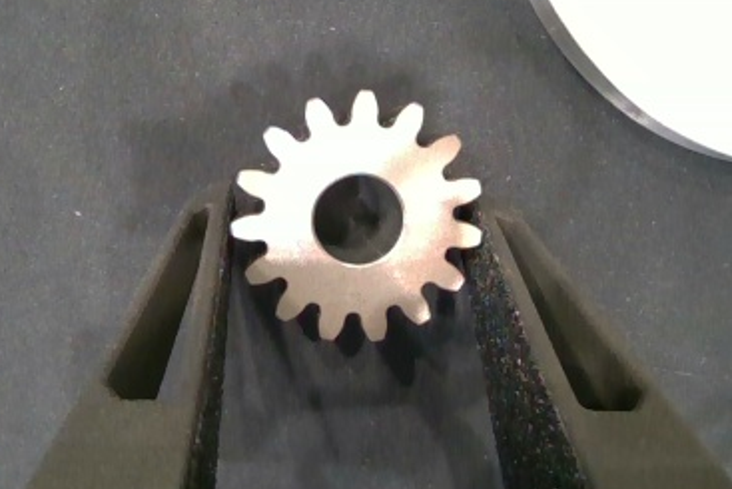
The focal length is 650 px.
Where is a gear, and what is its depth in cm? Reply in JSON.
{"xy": [367, 154], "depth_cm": 10.8}
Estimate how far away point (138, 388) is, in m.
0.08
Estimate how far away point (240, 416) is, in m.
0.14
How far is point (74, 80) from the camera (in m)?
0.12
